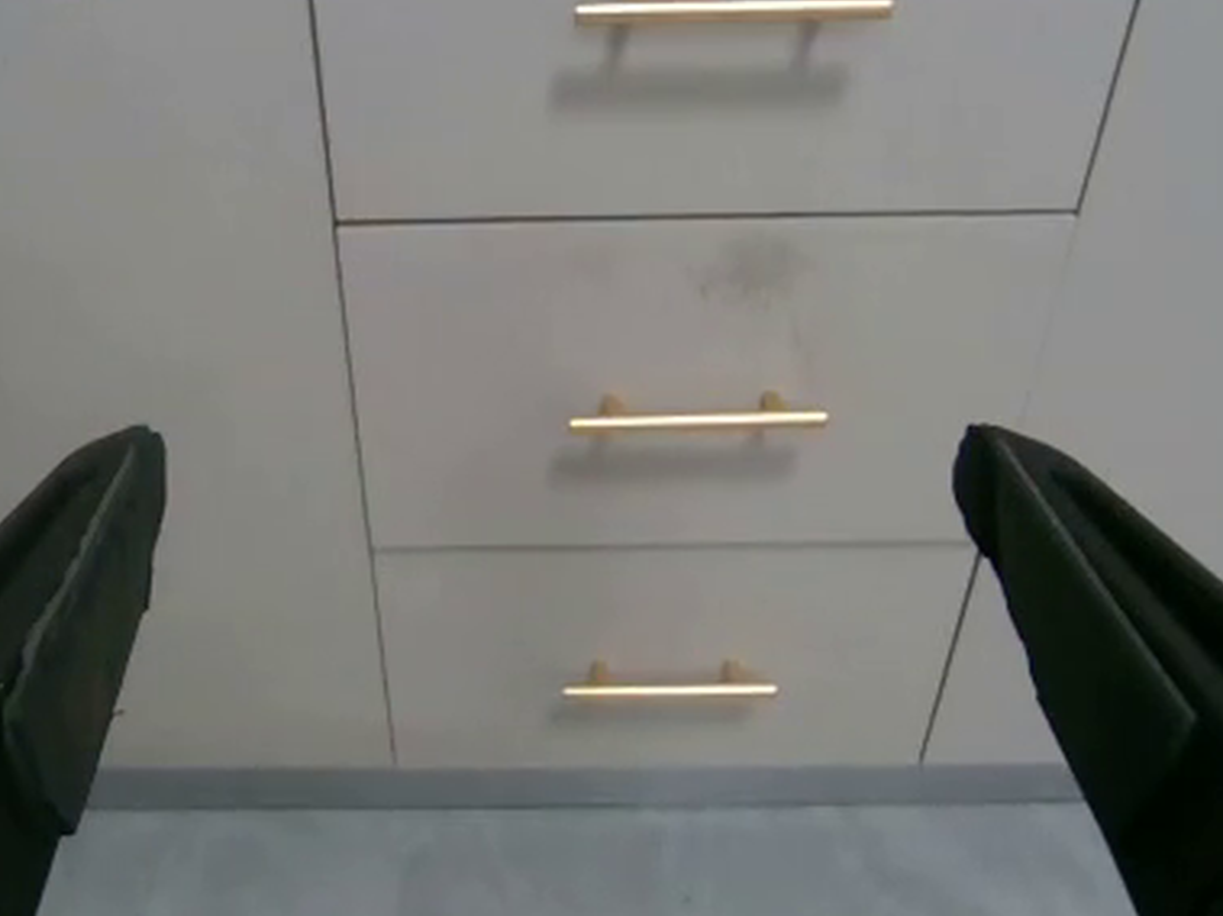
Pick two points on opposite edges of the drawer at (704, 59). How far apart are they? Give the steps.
Physical size ≈ 38.7 cm
Opposite edges: (321, 59), (1114, 59)
Size in pixels = 1114 − 321 = 793 px
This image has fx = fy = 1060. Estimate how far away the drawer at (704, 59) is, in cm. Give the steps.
Depth = focal length × physical size / size in pixels = 1060 × 38.7 / 793 = 51.7 cm
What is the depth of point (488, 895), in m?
0.810
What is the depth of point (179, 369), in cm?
60.9
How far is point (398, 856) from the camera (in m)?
0.828
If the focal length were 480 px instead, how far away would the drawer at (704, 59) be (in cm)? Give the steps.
Depth = focal length × physical size / size in pixels = 480 × 38.7 / 793 = 23.4 cm
